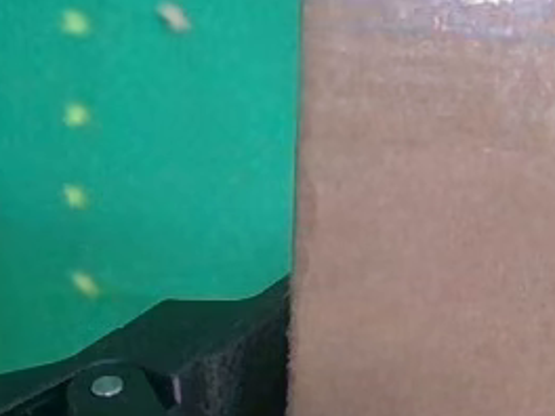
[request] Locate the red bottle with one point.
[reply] Not in this picture
[request] Can the camera see the cardboard box right now?
[reply] Yes
